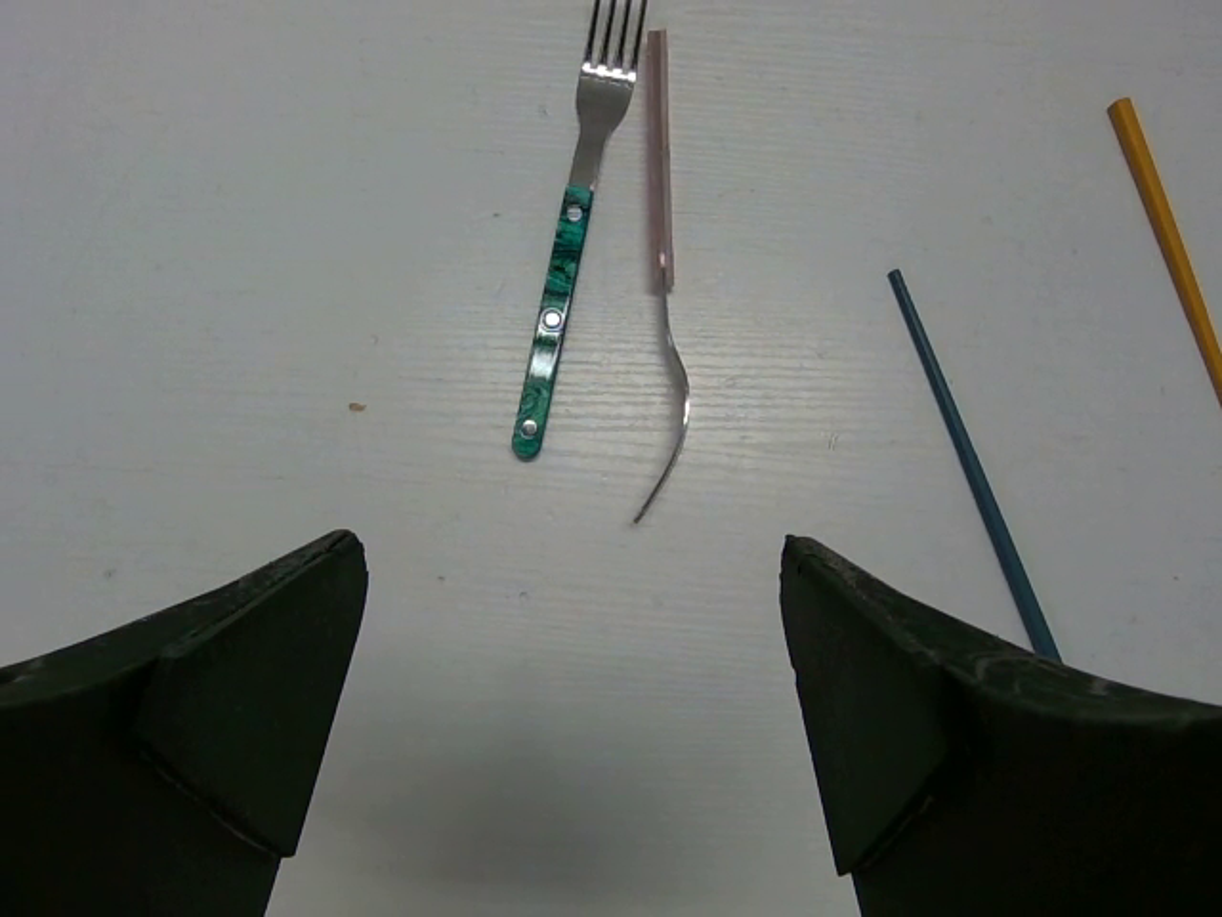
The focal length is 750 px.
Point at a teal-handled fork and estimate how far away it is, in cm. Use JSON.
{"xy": [608, 75], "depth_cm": 32.8}
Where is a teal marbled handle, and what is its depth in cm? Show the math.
Location: (575, 211)
Edge pixels: (523, 459), (580, 188)
Apparent size = √((580 − 523)² + (459 − 188)²) = 277 px
Actual size ≈ 11.6 cm
Depth = focal length × actual size / apparent size = 750 × 11.6 / 277 = 31.4 cm
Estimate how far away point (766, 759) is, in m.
0.299
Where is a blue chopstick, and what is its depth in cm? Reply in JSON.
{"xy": [1007, 554], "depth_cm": 30.7}
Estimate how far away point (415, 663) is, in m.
0.302
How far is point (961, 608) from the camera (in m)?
0.306
